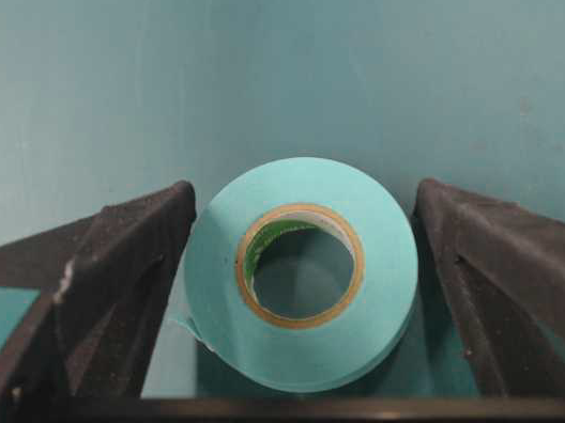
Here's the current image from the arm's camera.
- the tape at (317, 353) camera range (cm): 15
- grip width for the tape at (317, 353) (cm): 5
